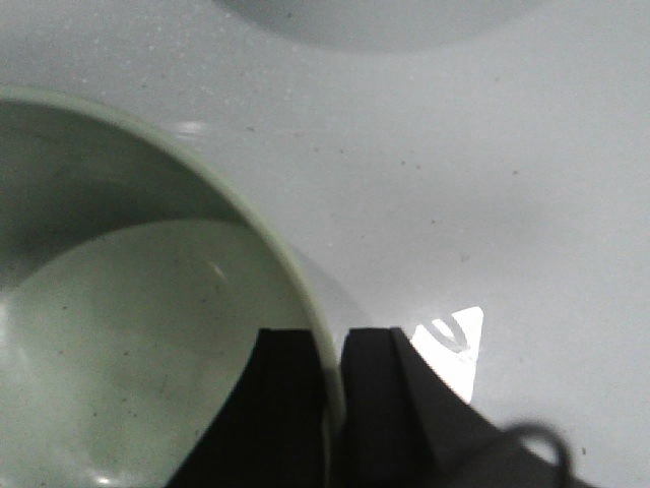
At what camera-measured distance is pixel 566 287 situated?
0.149 metres

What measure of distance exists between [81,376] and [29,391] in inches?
0.58

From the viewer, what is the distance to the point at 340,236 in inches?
5.82

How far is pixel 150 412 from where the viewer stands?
145 millimetres

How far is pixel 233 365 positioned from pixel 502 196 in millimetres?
92

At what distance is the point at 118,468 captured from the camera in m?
0.145

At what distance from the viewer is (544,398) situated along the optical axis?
15.3 centimetres

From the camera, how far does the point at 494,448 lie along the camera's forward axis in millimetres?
71

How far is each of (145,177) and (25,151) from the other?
2.8cm

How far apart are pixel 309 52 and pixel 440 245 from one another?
0.068m

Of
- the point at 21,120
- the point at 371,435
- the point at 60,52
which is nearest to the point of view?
the point at 371,435

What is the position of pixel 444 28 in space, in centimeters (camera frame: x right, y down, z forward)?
(3.2, -5.7, 14.1)

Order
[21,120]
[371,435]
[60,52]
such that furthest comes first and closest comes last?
[60,52]
[21,120]
[371,435]

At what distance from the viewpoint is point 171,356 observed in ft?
0.473

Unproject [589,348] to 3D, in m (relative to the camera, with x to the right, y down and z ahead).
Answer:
(0.078, 0.035, 0.151)

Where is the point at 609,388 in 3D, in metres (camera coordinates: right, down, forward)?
(0.085, 0.047, 0.152)

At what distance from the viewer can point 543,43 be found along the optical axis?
14.1 cm

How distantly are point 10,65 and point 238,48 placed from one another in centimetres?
6.5

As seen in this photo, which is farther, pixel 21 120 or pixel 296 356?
pixel 21 120

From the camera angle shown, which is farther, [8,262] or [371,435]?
[8,262]

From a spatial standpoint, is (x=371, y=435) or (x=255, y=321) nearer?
(x=371, y=435)

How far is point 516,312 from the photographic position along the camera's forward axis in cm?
15.0

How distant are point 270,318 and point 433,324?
4.9cm
